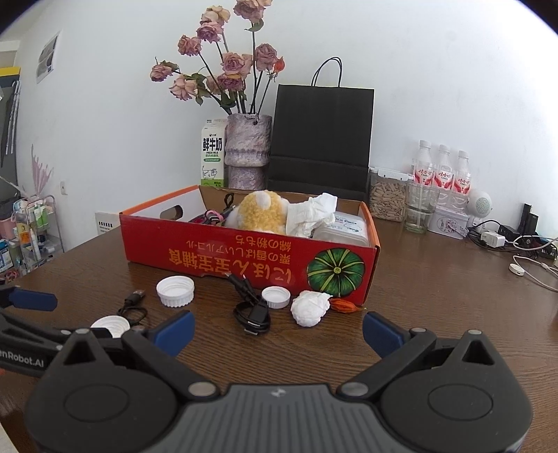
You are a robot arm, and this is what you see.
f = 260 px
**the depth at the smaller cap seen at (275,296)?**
Depth: 27.0 cm.

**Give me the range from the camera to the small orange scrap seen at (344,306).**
Looks like 25.9 cm.

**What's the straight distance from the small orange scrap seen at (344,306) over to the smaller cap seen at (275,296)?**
7.2 cm or so.

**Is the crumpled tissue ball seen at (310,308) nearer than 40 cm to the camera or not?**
yes

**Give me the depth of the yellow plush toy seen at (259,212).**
About 29.6 cm from the camera.

